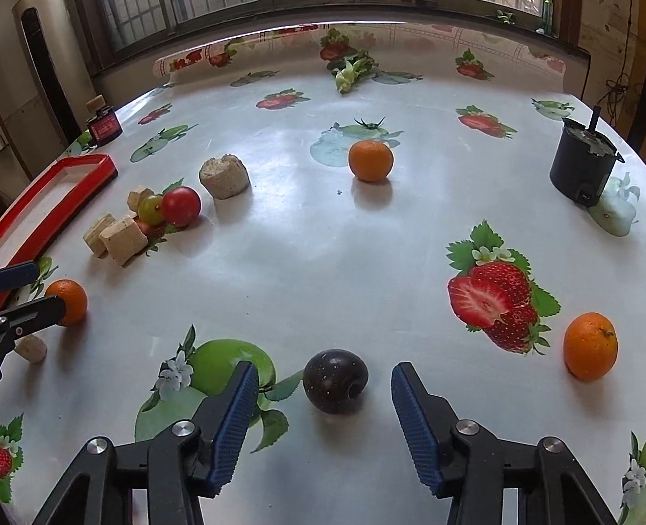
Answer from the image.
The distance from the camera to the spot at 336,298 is 168 mm.
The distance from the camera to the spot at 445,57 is 467 mm.
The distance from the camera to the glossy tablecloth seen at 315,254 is 190 mm.
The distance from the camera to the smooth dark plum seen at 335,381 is 116 mm.
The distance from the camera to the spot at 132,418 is 128 mm.
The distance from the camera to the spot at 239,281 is 182 mm.
